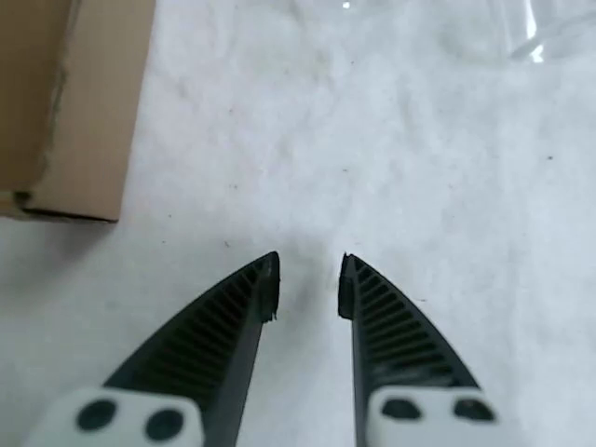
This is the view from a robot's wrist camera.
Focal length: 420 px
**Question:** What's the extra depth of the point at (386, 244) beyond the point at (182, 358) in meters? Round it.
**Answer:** 0.10 metres

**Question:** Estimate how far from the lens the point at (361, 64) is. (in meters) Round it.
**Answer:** 0.19 metres

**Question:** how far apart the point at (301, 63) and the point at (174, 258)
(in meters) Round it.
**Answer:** 0.10 metres

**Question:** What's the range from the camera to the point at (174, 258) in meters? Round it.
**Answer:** 0.17 metres

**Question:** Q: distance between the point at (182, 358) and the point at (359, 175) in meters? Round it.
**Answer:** 0.12 metres

